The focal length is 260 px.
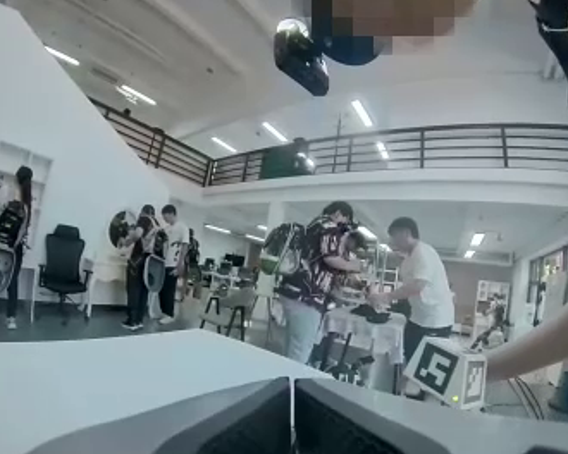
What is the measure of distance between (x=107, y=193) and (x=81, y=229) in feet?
1.90

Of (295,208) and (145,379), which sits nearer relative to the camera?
(145,379)

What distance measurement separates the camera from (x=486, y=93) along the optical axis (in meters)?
3.08

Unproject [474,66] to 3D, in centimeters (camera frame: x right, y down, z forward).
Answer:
(279.1, -245.7, 307.1)

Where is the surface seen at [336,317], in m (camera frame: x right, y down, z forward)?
(0.398, 0.680, 1.861)

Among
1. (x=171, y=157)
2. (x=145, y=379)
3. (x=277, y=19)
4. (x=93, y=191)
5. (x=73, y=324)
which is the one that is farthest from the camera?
(x=171, y=157)

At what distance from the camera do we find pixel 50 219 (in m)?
2.37

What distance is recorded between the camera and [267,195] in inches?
177.84

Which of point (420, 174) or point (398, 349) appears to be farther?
point (420, 174)

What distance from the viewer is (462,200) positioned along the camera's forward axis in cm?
294.6

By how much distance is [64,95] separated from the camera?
2.37 metres

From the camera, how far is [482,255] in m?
4.44

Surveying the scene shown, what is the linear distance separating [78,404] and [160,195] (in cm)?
388.4

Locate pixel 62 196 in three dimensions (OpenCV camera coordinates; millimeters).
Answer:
(-2555, -402, 2494)

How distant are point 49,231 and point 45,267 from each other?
1.342ft

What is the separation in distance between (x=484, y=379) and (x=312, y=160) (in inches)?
173.99

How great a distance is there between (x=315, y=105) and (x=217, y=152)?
2.49 metres

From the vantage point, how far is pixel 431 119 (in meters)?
3.51

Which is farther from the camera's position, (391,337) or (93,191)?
(93,191)

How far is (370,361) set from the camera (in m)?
1.60

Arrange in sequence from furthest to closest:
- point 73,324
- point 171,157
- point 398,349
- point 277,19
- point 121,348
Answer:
point 171,157 > point 277,19 > point 73,324 > point 398,349 > point 121,348

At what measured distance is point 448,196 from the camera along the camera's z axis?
303.9cm

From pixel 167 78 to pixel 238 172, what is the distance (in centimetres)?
254.3
